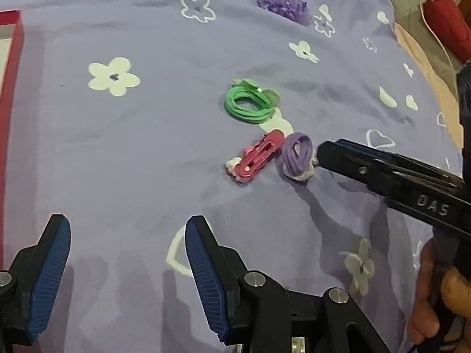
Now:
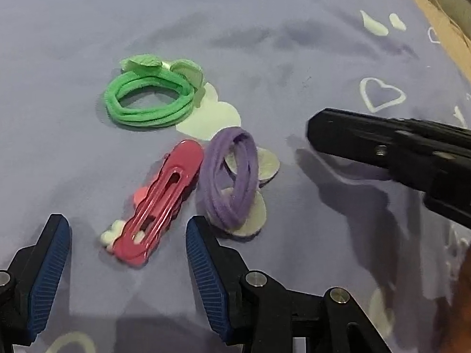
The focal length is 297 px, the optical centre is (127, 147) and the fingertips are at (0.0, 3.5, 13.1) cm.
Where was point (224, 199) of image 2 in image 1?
[294, 161]
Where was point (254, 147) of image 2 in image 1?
[311, 144]
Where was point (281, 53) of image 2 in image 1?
[321, 101]
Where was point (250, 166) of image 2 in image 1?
[307, 152]
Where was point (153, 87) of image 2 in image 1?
[250, 99]
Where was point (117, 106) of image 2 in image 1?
[233, 103]
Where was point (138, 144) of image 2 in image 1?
[240, 127]
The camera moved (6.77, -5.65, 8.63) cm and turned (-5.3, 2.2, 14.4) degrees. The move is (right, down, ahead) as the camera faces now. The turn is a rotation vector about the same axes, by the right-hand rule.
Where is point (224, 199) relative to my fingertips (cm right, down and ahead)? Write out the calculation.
In image 1: (294, 161)
Lens distortion: too large to triangulate
Depth ~ 11.6 cm
Right of the camera ~ 4.0 cm
Down from the camera ~ 2.2 cm
From the fingertips = (right, down, depth) - fingertips = (4.0, 2.2, 11.6) - (0.0, 3.5, 13.1) = (4.0, -1.3, -1.5) cm
Between the fingers? maybe
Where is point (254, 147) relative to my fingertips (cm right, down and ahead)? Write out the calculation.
In image 1: (311, 144)
Lens distortion: too large to triangulate
Depth ~ 12.8 cm
Right of the camera ~ 5.9 cm
Down from the camera ~ 0.0 cm
From the fingertips = (right, down, depth) - fingertips = (5.9, 0.0, 12.8) - (0.0, 3.5, 13.1) = (5.9, -3.5, -0.3) cm
Between the fingers? no
